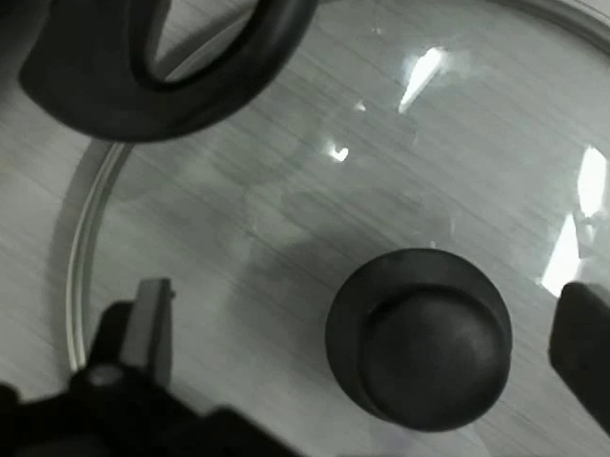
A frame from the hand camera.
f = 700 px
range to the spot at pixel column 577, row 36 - 26 centimetres
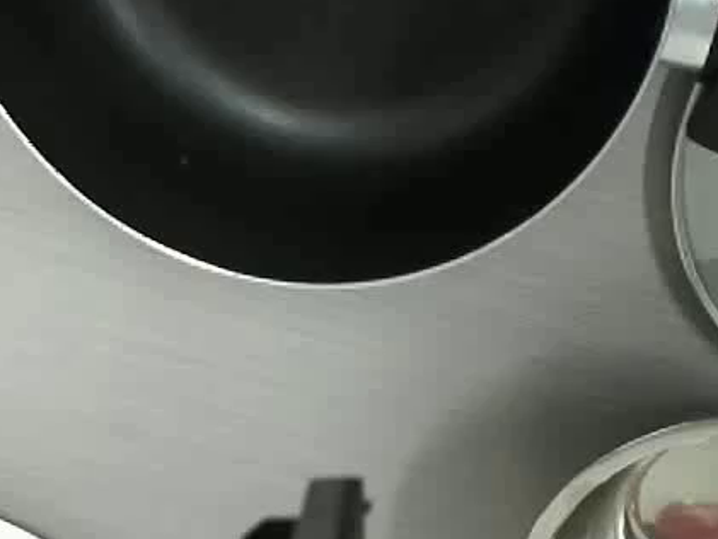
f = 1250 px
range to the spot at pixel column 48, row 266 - 60 centimetres
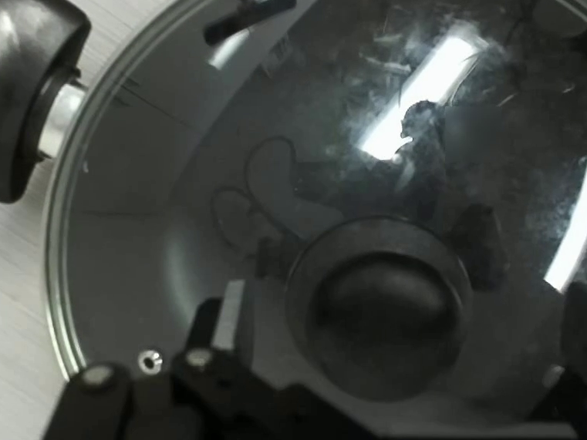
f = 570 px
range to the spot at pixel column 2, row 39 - 22 centimetres
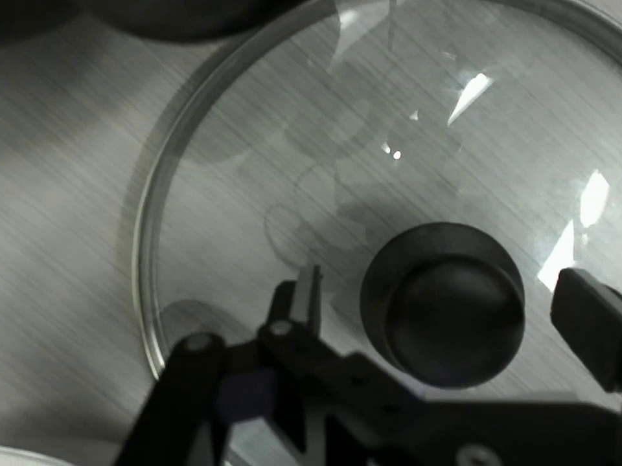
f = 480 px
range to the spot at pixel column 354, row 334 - 21 centimetres
